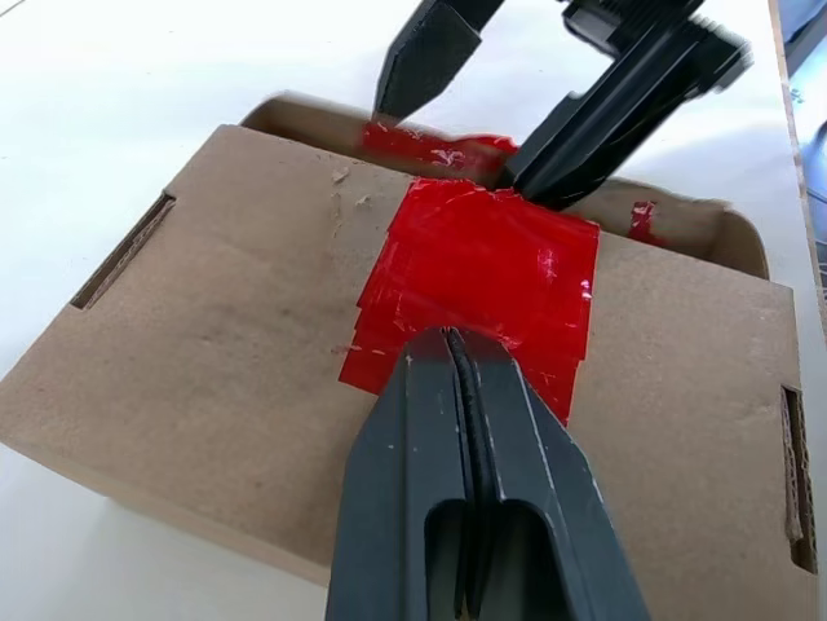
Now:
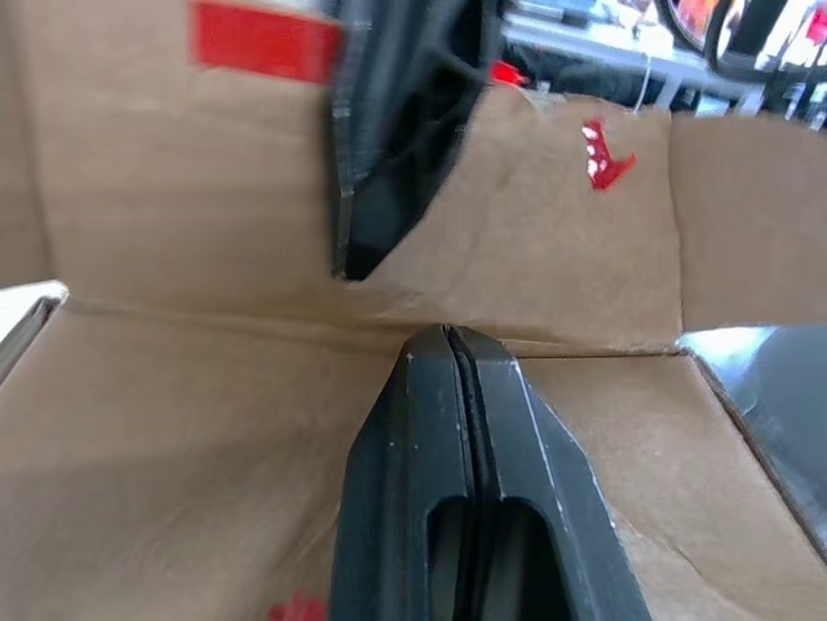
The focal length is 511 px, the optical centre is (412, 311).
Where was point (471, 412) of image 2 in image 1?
on the gripper
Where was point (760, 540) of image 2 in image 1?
out of view
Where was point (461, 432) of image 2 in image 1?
on the gripper
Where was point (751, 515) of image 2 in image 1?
out of view
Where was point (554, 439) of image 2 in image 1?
on the gripper
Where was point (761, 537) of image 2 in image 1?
out of view
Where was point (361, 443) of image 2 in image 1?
on the gripper
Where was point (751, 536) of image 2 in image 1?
out of view
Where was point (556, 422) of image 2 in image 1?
on the gripper
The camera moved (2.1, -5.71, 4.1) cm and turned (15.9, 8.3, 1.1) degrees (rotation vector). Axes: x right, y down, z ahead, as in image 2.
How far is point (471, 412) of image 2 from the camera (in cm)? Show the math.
In image 1: it moves with the camera, so can't triangulate
Depth ≈ 6.7 cm
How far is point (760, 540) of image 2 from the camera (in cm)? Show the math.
In image 1: out of view, so can't triangulate
Depth ≈ 8.9 cm
